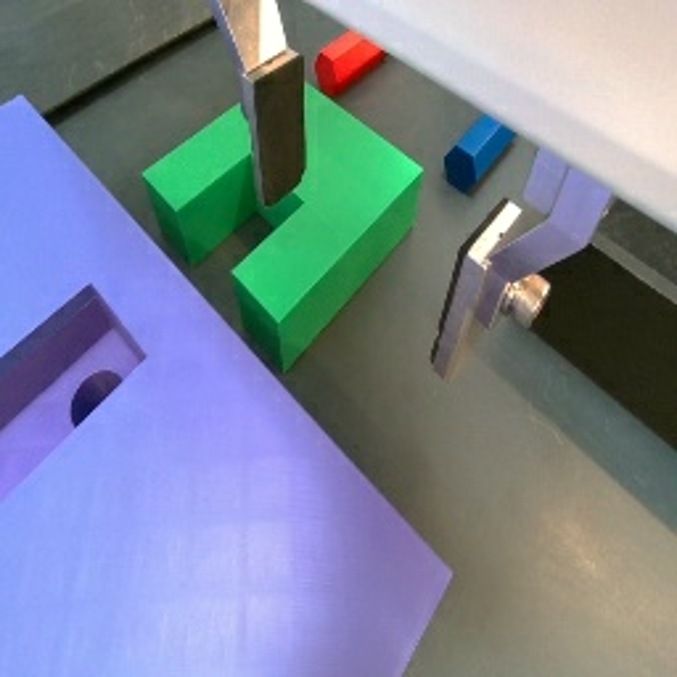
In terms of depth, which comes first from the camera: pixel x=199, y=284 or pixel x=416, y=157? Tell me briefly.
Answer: Pixel x=199, y=284 sits closer.
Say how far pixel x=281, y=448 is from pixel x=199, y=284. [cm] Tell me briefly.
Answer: Estimated: 11.8 cm.
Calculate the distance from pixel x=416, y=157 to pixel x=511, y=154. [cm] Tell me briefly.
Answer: Approximately 6.2 cm.
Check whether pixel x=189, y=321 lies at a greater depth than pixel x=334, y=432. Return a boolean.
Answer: False
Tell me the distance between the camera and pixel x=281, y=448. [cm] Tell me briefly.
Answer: 11.7 cm or so.
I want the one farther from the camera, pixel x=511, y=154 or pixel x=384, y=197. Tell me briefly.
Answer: Probably pixel x=511, y=154.
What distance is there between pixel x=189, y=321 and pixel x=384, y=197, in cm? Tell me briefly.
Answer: My estimate is 10.7 cm.
